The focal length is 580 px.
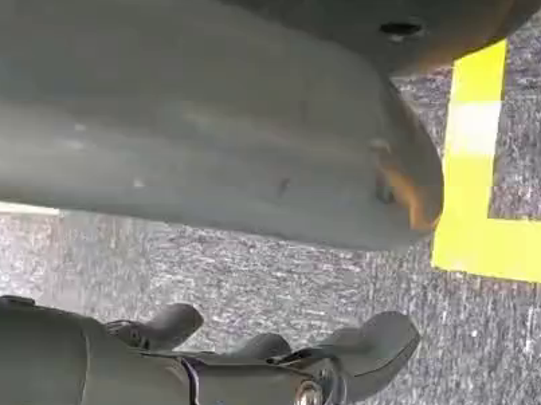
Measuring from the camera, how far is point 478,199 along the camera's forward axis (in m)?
0.658

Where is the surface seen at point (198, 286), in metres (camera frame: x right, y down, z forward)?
(-0.123, 0.143, 0.978)

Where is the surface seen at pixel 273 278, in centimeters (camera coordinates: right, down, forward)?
(0.3, 11.4, 86.4)

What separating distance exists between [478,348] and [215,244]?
0.465m

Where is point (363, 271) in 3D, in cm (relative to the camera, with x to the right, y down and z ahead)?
(12.0, 9.1, 75.5)

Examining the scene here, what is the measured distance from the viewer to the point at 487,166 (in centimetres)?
65.7

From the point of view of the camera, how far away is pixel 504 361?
1.997 ft

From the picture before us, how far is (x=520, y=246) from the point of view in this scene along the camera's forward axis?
61.7 centimetres

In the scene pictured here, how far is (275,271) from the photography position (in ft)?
2.830

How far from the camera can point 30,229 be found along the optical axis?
1.375 m

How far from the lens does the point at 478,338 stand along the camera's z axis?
63.3cm

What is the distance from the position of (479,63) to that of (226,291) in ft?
1.641

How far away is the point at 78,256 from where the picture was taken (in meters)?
1.229

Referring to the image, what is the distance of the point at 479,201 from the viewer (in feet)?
2.150
